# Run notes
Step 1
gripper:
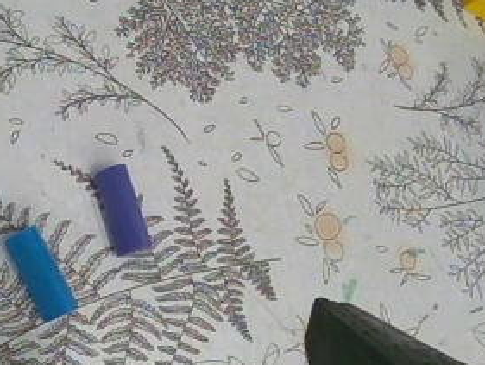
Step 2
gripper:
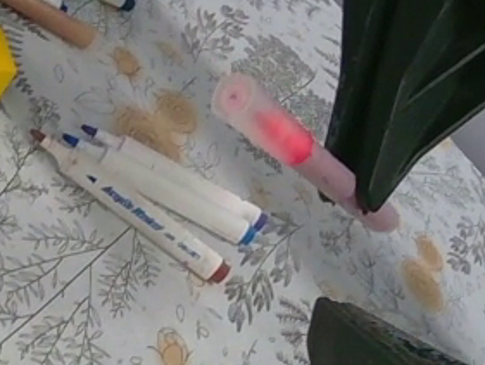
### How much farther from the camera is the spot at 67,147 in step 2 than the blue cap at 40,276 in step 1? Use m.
0.096 meters.

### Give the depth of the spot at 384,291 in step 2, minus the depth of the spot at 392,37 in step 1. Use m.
0.106 meters.

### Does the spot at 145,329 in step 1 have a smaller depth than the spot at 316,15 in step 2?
Yes.

